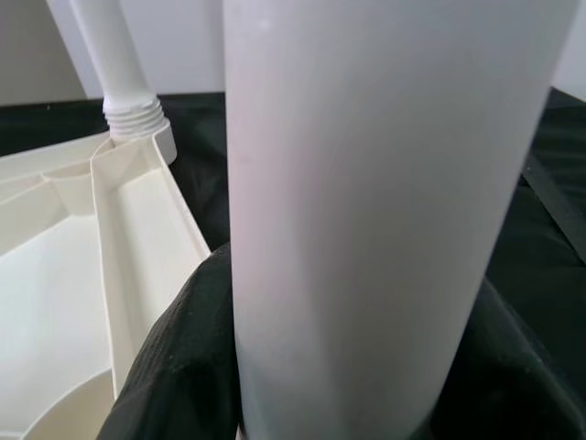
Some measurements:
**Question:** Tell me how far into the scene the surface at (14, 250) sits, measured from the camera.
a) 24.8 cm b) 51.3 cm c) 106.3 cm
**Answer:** a

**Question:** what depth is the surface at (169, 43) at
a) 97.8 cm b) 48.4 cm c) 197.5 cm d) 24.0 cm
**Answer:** b

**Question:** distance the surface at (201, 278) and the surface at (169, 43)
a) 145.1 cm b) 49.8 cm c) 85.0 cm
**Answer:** b

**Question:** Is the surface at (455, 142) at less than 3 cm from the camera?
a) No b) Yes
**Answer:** a

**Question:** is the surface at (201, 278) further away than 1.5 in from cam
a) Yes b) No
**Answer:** a

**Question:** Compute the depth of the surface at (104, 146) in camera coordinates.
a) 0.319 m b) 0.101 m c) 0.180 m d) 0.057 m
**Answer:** a

